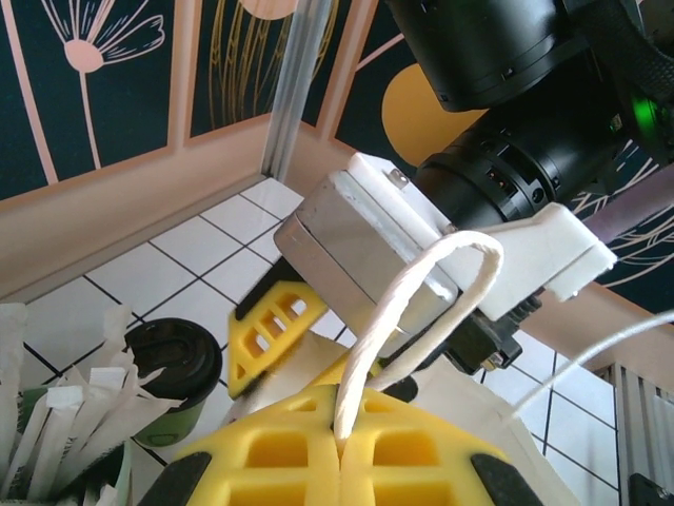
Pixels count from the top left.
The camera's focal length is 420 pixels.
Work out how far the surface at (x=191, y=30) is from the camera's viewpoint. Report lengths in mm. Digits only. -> 513
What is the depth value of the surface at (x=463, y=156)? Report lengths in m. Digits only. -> 0.174
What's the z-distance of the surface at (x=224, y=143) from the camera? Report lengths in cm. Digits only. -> 69.8
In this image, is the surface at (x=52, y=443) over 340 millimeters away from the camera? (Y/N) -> N.
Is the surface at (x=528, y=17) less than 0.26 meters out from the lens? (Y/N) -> Y.
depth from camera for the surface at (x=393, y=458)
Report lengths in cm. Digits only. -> 7.4
